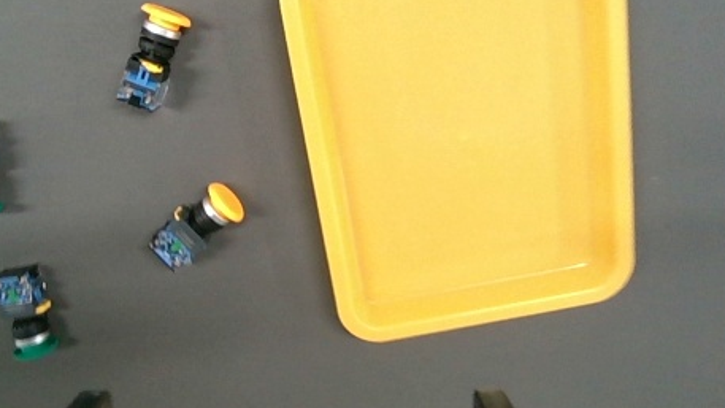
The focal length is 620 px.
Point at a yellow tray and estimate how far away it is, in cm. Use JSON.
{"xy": [468, 115], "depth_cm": 52.1}
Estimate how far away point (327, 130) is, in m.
0.51
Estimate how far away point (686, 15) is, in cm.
50.6
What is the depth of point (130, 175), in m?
0.53
